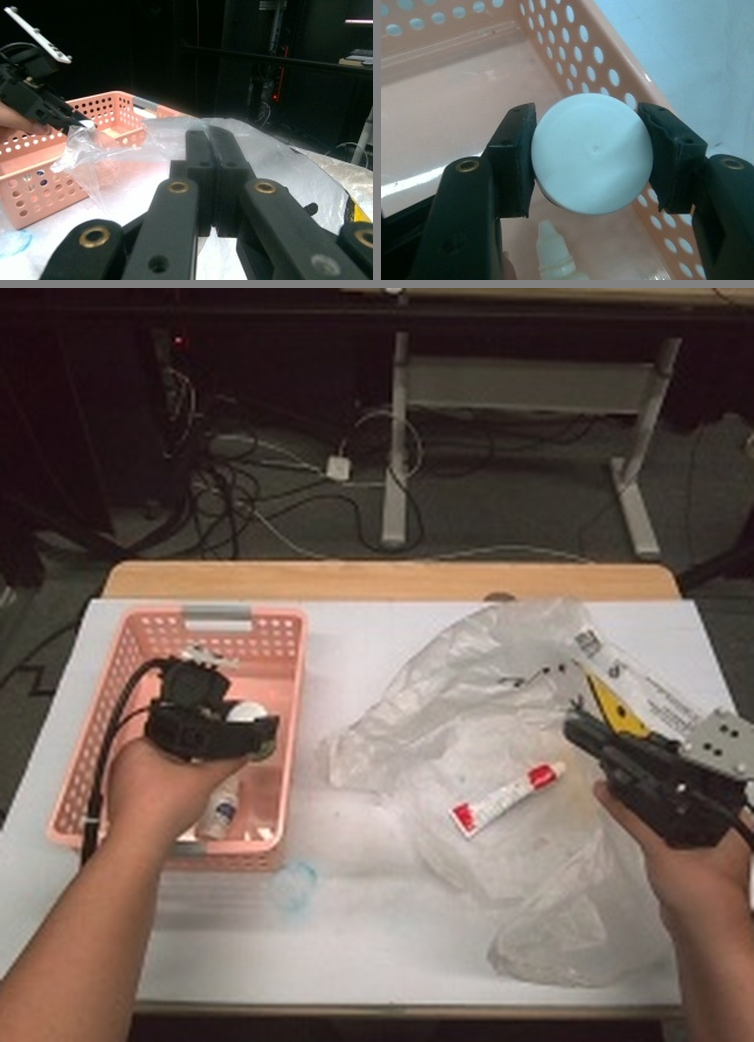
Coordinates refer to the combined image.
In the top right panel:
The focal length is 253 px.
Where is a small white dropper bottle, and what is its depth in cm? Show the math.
Pixel: (555, 247)
Edge pixels: (539, 267), (567, 249)
Span in the image = √((567 − 539)² + (267 − 249)²) = 33 px
True span ≈ 1.8 cm
Depth = focal length × true span ÷ span in the image = 253 × 1.8 ÷ 33 = 13.8 cm
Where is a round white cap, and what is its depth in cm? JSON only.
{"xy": [592, 153], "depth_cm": 9.0}
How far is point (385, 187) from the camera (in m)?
0.156
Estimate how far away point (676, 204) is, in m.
0.082
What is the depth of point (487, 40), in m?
0.202
